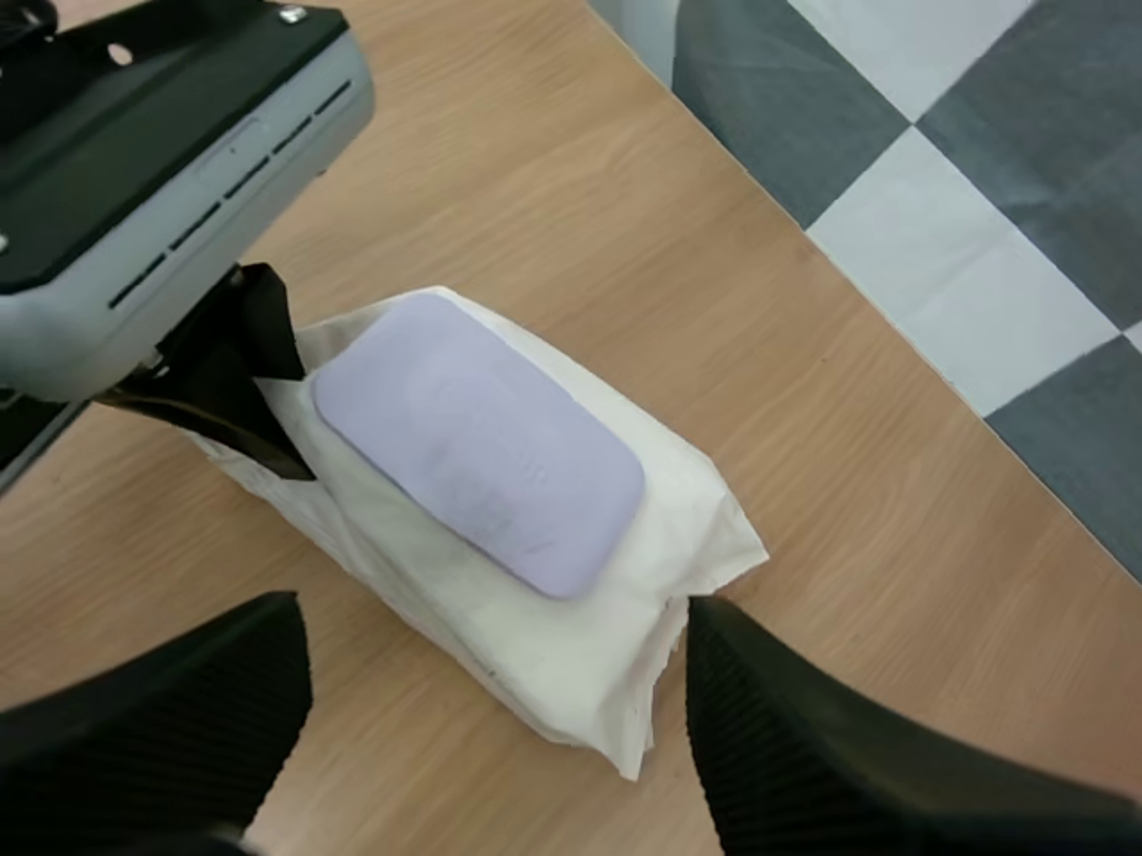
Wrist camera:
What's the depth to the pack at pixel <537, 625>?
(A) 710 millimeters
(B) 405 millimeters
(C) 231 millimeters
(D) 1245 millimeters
C
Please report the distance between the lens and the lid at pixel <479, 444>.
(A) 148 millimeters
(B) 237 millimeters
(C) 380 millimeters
B
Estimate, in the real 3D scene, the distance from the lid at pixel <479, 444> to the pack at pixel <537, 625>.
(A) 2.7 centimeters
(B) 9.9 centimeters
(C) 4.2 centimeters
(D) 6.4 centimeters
D
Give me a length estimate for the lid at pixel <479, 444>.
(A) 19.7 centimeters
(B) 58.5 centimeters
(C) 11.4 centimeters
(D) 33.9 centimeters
C
